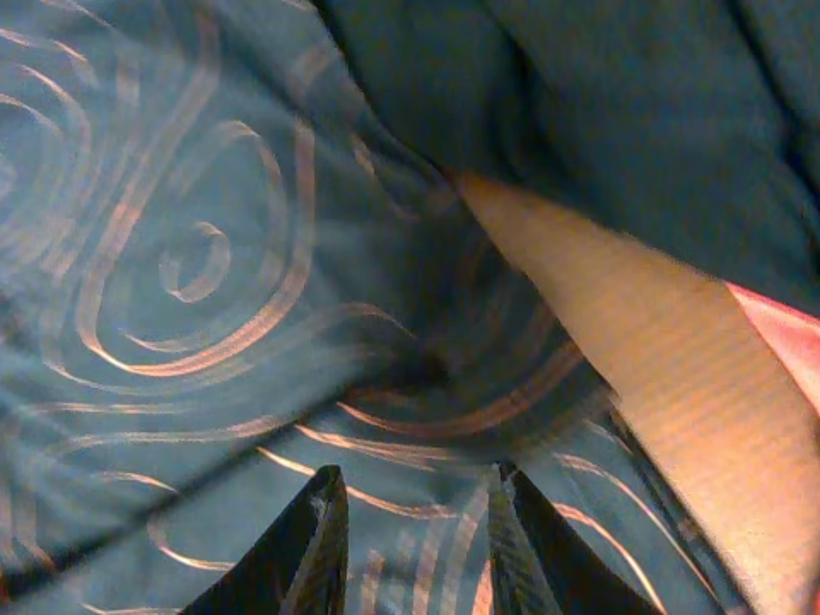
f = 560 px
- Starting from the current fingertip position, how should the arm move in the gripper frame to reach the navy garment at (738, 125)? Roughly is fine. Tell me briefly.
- Move the gripper 77 millimeters right, 56 millimeters up and 66 millimeters forward.
